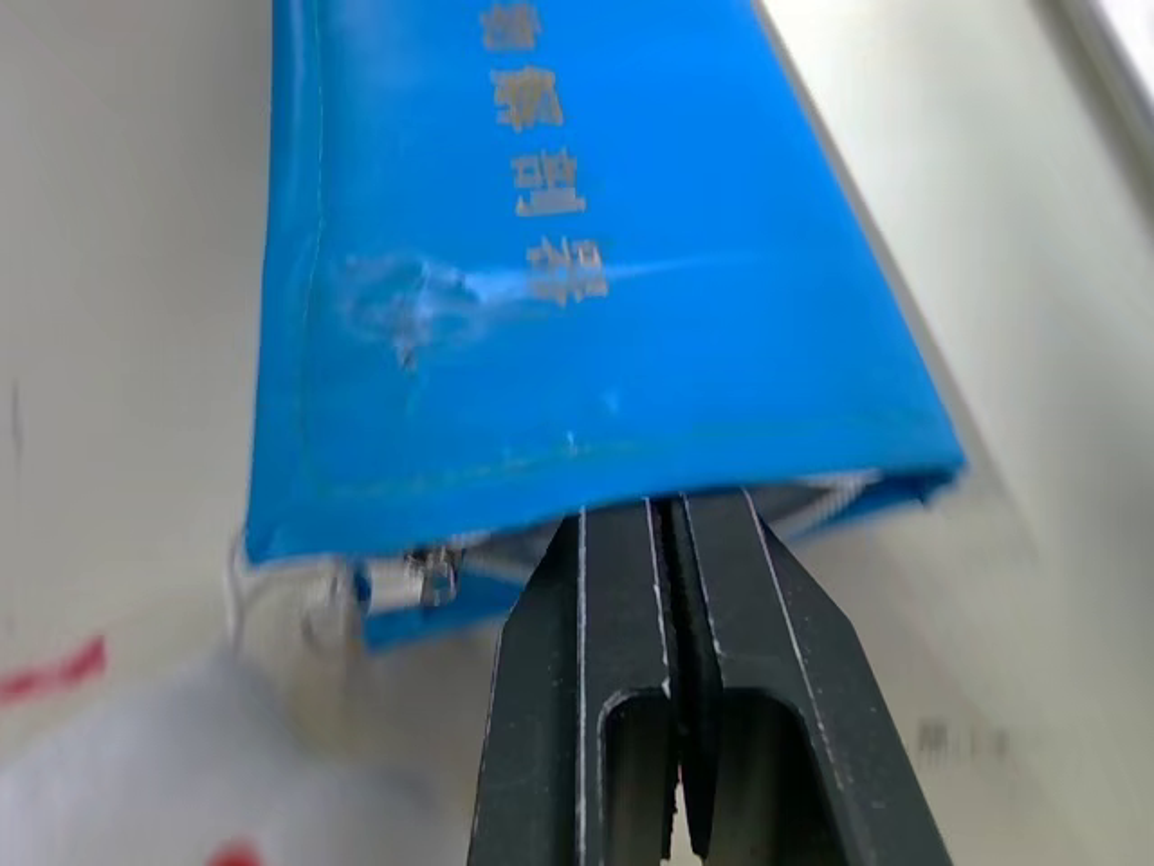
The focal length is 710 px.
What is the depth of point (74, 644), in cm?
10.8
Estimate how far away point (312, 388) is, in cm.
8.9
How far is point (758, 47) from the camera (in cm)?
12.6
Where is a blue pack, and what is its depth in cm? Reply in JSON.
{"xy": [574, 278], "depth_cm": 9.7}
